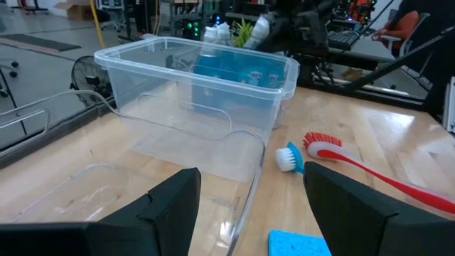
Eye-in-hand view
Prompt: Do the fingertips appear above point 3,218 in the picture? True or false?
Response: True.

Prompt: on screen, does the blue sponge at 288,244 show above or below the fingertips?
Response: Below.

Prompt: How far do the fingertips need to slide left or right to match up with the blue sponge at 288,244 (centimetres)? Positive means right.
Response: 5.1

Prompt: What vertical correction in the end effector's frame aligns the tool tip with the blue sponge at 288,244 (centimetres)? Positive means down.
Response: 13.9

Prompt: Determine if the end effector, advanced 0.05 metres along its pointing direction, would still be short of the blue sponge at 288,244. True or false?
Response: True.

